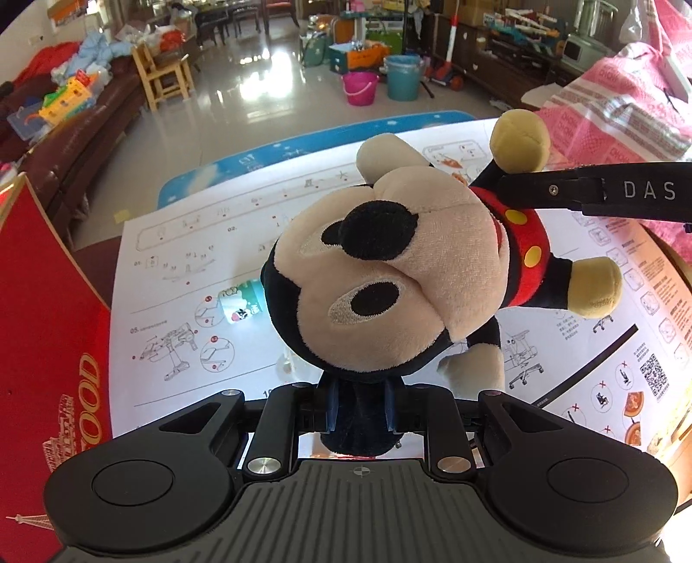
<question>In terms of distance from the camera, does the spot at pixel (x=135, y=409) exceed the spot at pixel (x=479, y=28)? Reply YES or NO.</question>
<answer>NO.</answer>
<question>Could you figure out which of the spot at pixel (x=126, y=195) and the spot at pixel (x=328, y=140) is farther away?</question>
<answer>The spot at pixel (x=126, y=195).</answer>
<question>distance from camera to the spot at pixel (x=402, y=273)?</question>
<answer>About 94 mm.</answer>
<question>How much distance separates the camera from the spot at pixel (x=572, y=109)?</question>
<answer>About 350 mm.</answer>
